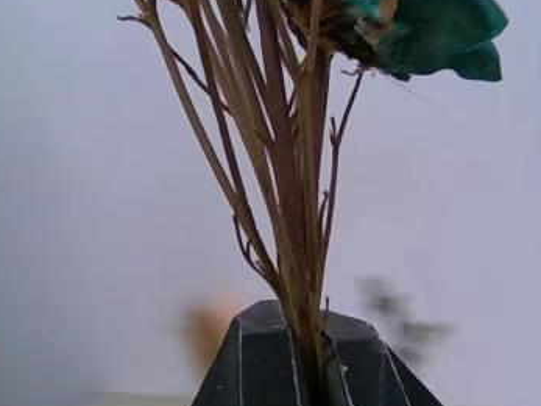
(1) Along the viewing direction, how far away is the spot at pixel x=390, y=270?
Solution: 69 centimetres.
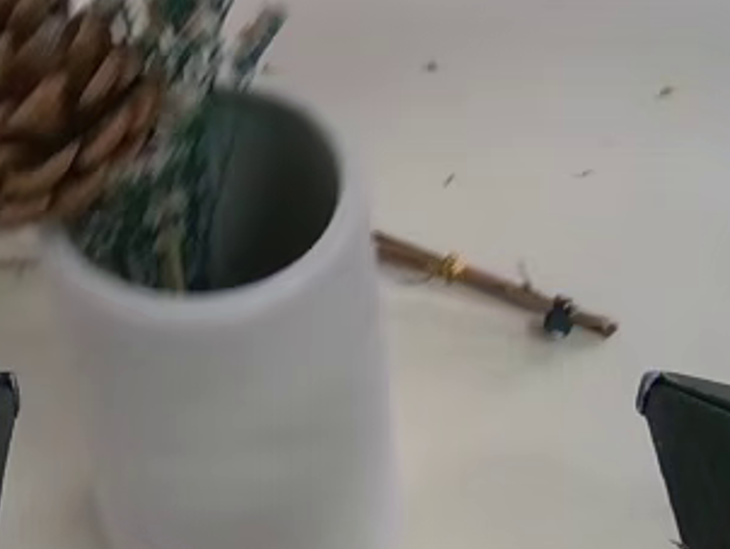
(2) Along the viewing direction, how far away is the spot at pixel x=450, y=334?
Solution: 30 centimetres.
